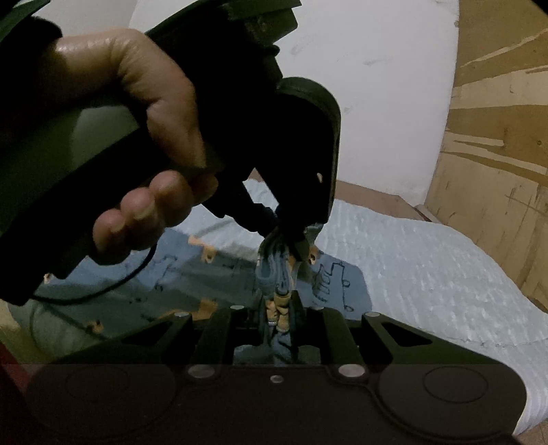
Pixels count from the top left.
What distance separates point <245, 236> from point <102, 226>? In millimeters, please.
302 mm

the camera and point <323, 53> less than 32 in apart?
no

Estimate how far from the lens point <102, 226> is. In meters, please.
0.079 m

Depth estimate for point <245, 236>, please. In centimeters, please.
38.1 cm

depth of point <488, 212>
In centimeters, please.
71.2 cm

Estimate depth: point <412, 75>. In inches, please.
43.6 in

